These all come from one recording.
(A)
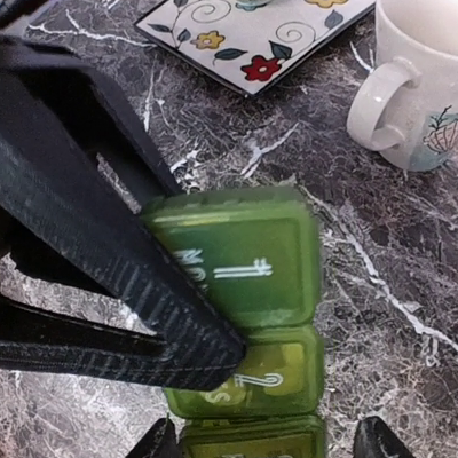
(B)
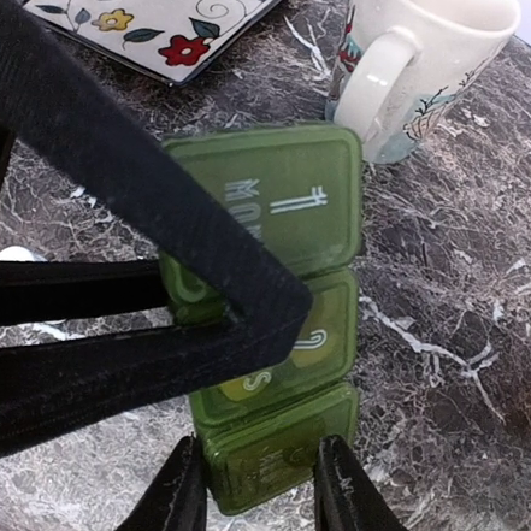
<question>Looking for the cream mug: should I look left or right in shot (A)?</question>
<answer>right</answer>
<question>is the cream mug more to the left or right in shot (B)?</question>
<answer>right</answer>
